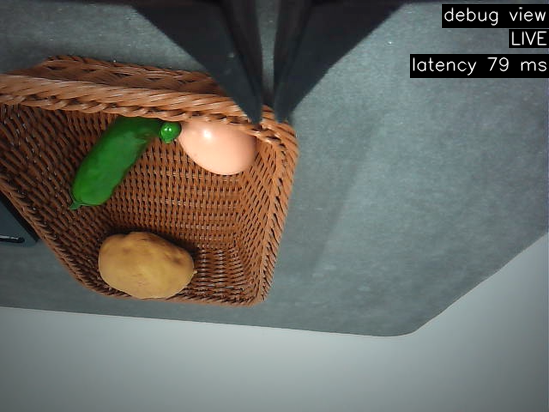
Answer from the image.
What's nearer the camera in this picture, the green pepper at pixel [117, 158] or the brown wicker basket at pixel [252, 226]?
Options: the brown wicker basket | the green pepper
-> the green pepper
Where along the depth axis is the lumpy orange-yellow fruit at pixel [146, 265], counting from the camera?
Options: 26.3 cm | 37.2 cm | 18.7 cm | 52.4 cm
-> 37.2 cm
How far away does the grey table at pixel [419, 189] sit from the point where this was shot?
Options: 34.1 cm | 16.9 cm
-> 34.1 cm
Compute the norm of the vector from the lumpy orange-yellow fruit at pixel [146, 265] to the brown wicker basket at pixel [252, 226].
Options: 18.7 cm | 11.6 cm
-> 11.6 cm
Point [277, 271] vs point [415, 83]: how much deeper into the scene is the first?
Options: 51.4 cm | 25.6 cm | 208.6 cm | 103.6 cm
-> 25.6 cm
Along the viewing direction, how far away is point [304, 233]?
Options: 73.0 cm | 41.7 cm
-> 41.7 cm
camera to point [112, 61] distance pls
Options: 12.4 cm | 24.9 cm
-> 24.9 cm
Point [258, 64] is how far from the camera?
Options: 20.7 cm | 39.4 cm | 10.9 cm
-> 10.9 cm
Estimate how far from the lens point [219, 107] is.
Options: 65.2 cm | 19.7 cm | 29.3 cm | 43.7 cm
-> 19.7 cm
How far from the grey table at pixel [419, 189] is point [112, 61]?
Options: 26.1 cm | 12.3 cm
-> 26.1 cm
